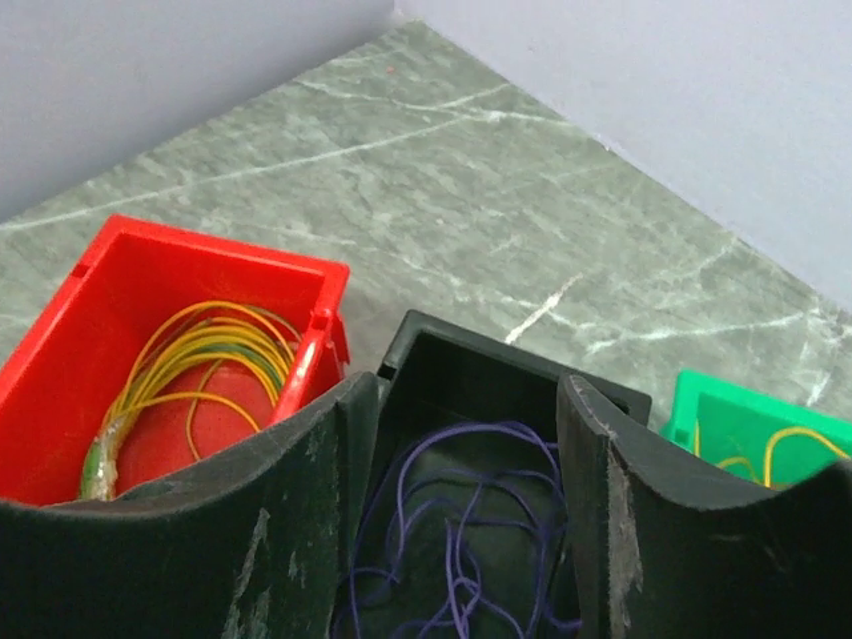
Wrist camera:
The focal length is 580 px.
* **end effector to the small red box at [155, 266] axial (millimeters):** 122
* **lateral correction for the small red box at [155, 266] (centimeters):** left 16.2
